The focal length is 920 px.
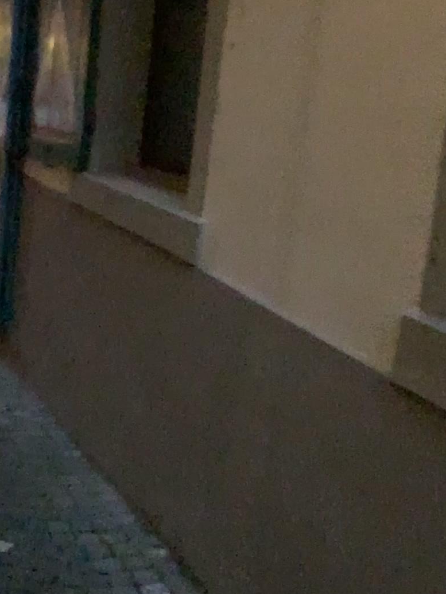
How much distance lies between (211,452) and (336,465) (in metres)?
0.64

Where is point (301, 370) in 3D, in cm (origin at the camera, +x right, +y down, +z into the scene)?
(20, 18, 229)

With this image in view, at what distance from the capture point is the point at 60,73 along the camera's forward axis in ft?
13.6

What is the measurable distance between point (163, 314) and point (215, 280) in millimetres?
379

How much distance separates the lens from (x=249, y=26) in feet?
8.54

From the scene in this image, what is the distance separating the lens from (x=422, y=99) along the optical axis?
192cm

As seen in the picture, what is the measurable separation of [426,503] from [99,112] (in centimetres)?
247

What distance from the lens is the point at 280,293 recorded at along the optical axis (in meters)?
2.43

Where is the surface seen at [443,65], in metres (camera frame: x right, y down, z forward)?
(0.45, -0.47, 1.84)

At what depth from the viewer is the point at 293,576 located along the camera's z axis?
230cm

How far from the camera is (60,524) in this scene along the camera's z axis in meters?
3.03

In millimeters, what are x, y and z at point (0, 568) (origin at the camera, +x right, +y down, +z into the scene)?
(-646, 787, 2735)

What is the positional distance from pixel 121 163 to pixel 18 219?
1.16m

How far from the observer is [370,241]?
81.9 inches

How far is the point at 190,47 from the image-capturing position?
146 inches

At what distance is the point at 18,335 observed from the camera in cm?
475
